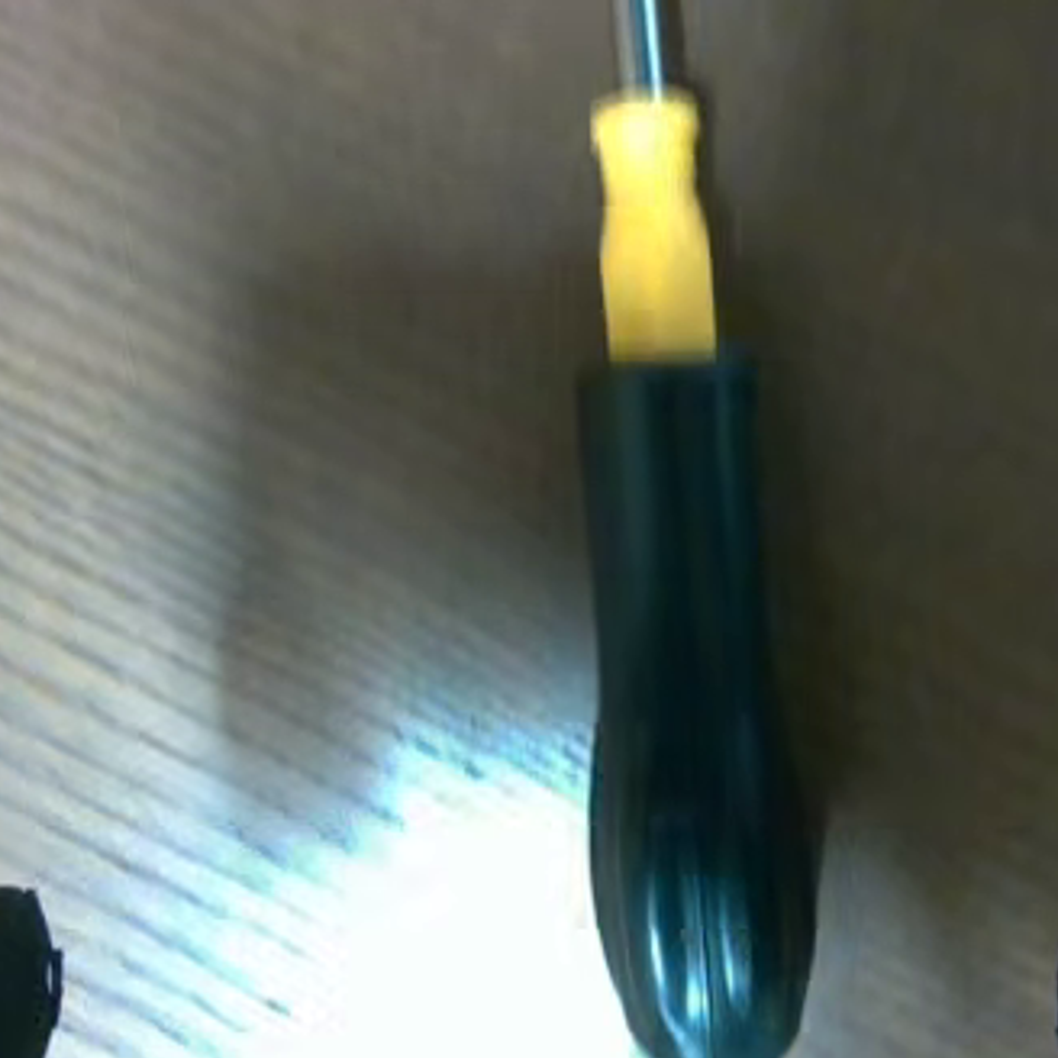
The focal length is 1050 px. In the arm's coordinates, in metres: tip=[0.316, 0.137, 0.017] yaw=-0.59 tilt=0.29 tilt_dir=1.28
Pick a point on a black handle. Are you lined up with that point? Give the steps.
Black handle: at (698, 775)
Spot straight below the gripper: (572, 827)
Error right in the picture ≈ 0.013 m
Error up in the picture ≈ 0.013 m
Picture right, in the arm's axes = (cos(yaw), sin(yaw)) = (cos(-0.59), sin(-0.59)) = (0.831, -0.556)
Picture up, in the arm's axes = (-sin(yaw), cos(yaw)) = (0.556, 0.831)
Move = error right × picture right + error up × picture up = 0.013 × (0.831, -0.556) + 0.013 × (0.556, 0.831) = (0.018, 0.004) m
New position = tip + move = (0.316, 0.137) + (0.018, 0.004) = (0.334, 0.141) m
Length of the move = √(0.018² + 0.004²) = 0.018 m
Lined up (within 0.02 m)? 0.018 < 0.02, so yes
